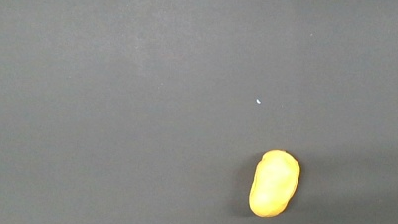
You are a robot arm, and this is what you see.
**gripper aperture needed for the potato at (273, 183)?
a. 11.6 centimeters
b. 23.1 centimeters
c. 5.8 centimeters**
c. 5.8 centimeters

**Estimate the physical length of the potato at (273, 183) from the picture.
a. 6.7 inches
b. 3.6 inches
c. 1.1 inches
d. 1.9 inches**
b. 3.6 inches

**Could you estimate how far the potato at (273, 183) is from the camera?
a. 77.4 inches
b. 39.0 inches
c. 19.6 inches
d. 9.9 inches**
c. 19.6 inches

